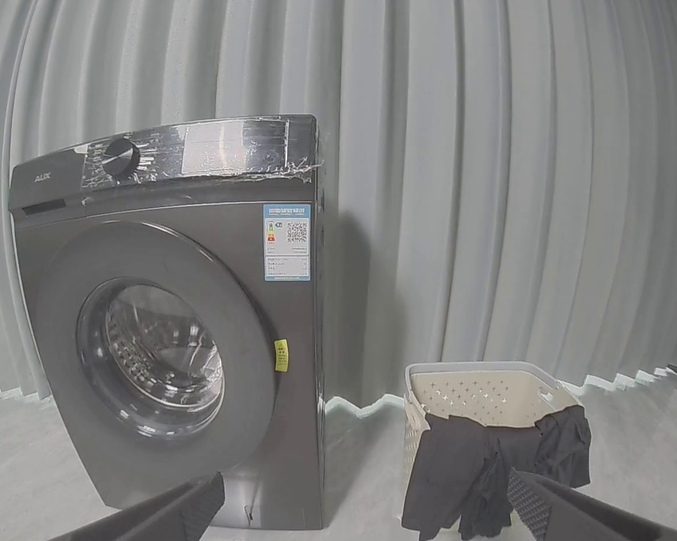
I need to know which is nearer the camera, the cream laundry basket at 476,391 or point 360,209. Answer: The cream laundry basket at 476,391, by the look of it.
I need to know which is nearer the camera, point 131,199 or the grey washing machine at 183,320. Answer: Point 131,199, by the look of it.
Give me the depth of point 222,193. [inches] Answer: Roughly 16.8in.
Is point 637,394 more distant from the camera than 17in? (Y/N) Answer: Y.
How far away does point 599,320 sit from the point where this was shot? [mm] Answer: Approximately 1058mm.
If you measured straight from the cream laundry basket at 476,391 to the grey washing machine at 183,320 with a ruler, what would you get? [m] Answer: roughly 0.718m
